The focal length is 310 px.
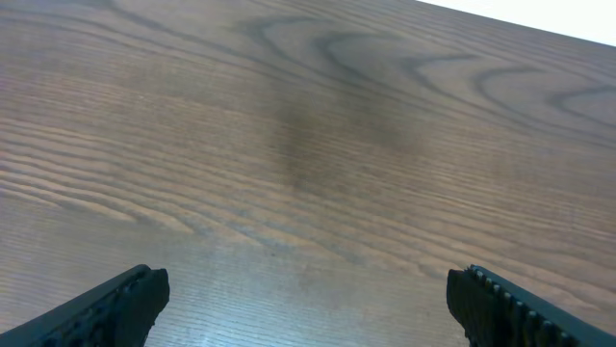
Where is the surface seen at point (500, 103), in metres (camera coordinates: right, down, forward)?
(0.241, -0.089, 0.392)

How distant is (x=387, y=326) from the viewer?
0.319 meters

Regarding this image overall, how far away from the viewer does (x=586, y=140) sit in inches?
15.43

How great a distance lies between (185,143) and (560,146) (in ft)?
1.483

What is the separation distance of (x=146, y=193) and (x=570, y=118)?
1.702 ft

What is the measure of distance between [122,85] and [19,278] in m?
0.218

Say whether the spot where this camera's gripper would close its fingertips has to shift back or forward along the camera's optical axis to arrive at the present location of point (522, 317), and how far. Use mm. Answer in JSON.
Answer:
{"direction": "back", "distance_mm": 29}

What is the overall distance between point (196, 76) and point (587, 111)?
49.5 cm

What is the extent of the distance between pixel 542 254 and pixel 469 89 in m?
0.213

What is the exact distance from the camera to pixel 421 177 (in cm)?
36.0

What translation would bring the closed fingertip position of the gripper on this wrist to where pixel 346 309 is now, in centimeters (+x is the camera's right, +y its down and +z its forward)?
(3.7, 10.6, 22.4)

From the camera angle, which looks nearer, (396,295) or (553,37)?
(396,295)

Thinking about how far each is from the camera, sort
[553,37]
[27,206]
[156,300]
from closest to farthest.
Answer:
1. [156,300]
2. [27,206]
3. [553,37]

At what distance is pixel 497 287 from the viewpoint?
0.250ft

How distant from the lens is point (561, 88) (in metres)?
0.406

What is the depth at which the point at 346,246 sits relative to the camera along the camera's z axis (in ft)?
1.096

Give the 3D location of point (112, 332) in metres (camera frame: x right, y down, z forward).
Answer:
(-0.044, 0.035, 0.068)

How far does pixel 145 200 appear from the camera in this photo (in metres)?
0.325

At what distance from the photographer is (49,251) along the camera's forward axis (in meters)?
0.306

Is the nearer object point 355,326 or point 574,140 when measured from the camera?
point 355,326

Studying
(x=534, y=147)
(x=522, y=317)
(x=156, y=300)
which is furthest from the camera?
(x=534, y=147)

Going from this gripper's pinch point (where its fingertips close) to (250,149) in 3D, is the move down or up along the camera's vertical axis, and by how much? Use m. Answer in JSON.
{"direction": "up", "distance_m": 0.060}

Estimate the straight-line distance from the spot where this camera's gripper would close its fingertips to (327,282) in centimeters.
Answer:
24.3

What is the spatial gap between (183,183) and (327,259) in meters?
0.173

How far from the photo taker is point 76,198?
0.320m

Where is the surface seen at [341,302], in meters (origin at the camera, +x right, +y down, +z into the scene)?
(0.032, 0.132, 0.321)

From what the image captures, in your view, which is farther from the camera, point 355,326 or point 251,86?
point 251,86
